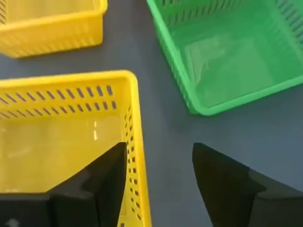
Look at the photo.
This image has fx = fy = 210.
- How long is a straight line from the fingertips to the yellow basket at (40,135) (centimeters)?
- I estimate 11.7cm.
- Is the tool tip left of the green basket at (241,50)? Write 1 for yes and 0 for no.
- 1
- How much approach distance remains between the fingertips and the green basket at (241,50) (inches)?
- About 4.4in.
